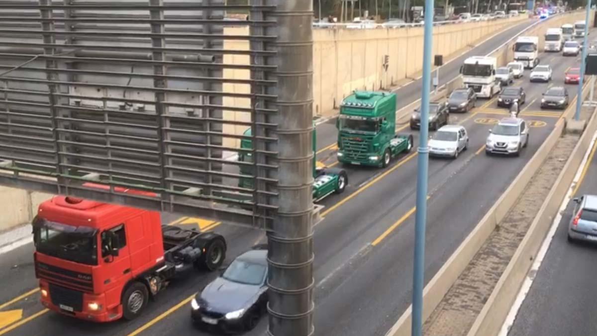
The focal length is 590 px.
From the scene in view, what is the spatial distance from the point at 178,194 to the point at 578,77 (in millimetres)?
53207

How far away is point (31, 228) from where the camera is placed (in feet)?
66.8

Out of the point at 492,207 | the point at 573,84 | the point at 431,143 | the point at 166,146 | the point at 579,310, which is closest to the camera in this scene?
the point at 166,146

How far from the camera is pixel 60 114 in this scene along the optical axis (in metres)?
8.88

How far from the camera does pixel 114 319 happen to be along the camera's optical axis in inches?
528

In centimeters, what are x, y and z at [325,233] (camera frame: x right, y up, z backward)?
(90, -223, -1991)

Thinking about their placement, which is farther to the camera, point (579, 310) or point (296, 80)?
point (579, 310)

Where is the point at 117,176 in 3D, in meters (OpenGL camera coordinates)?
(-2.64, -0.13, -8.55)

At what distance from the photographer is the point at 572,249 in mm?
18547

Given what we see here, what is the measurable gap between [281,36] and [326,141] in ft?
93.2

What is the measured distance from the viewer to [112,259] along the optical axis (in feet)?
42.4

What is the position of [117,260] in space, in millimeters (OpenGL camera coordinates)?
(-4041, -2057, -13125)

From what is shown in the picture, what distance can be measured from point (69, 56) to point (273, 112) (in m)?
3.65

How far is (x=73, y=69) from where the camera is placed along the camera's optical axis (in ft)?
28.0

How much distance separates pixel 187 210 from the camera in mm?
7914

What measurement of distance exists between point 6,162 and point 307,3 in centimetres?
628

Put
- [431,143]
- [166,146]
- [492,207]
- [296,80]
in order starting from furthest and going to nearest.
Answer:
[431,143] > [492,207] > [166,146] > [296,80]

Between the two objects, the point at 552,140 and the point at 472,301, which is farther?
the point at 552,140

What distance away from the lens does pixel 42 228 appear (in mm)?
13156

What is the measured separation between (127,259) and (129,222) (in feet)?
2.85

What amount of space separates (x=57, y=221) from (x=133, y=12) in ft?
22.2

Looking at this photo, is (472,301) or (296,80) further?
(472,301)

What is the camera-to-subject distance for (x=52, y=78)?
28.8ft
